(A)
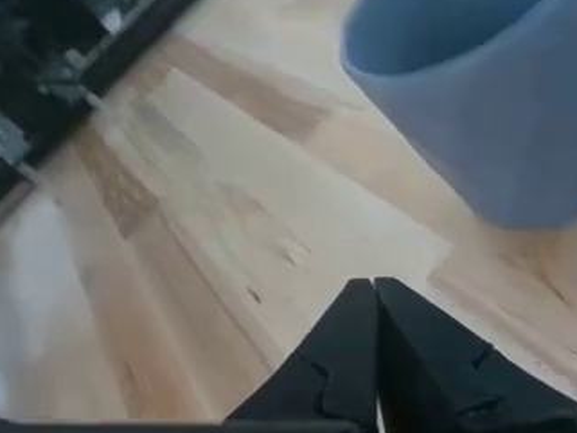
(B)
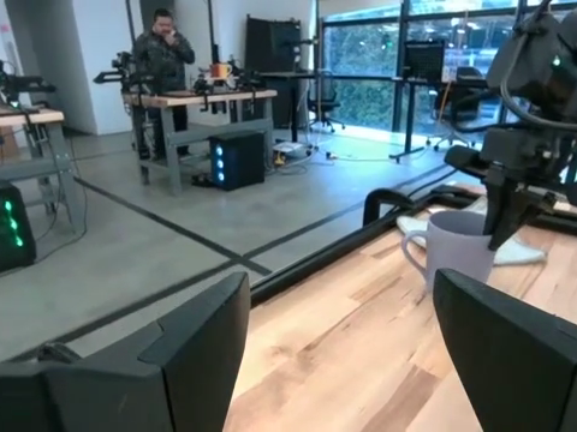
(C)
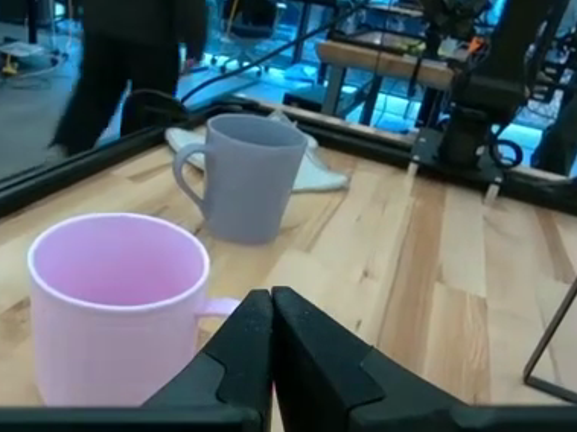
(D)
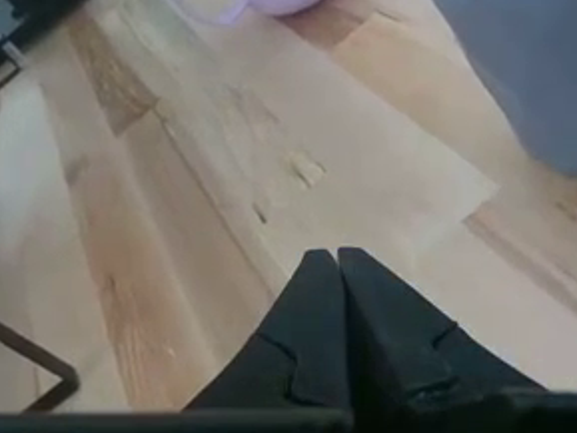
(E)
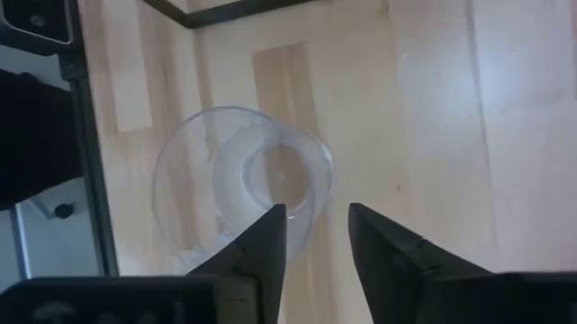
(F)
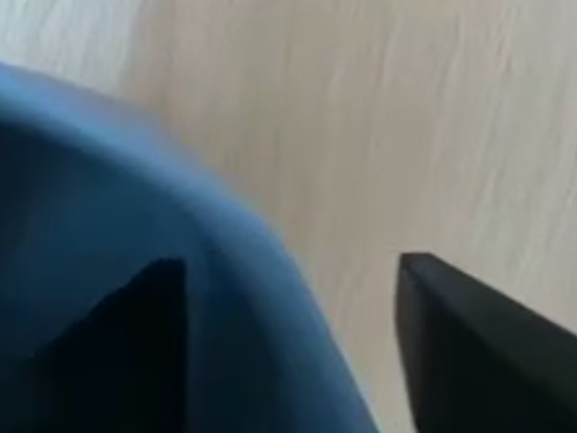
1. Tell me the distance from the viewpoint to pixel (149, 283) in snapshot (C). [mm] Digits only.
270
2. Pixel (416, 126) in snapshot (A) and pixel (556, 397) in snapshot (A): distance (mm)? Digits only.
143
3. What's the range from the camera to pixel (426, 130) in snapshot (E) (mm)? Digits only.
171
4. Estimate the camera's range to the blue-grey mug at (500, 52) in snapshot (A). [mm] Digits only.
162
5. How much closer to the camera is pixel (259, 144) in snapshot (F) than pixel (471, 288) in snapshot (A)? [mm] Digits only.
72
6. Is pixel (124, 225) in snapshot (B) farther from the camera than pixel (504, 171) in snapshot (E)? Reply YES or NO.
YES
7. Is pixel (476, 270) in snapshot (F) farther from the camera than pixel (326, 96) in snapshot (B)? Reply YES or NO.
NO
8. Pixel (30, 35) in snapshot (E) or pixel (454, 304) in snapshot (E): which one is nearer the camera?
pixel (454, 304) in snapshot (E)
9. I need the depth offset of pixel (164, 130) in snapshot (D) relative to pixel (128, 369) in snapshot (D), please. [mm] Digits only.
105
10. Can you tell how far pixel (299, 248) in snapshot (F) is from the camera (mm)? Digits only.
168
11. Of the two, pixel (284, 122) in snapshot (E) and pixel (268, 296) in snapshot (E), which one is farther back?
pixel (284, 122) in snapshot (E)
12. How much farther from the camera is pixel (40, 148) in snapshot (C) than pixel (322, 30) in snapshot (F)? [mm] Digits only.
2317
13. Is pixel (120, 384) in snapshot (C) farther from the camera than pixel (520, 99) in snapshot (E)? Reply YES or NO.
YES
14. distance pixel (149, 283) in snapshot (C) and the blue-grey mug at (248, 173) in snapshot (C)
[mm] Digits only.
161
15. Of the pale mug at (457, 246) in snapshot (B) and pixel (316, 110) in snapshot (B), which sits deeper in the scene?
pixel (316, 110) in snapshot (B)
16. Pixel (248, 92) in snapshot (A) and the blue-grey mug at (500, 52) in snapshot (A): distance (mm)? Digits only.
316
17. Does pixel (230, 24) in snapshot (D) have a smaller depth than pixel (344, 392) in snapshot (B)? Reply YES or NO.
NO
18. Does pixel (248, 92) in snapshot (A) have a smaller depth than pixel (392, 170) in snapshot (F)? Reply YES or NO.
NO
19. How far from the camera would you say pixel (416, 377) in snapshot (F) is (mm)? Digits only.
101
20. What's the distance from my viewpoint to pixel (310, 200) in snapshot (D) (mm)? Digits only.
298
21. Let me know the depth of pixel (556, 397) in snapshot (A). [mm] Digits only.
63
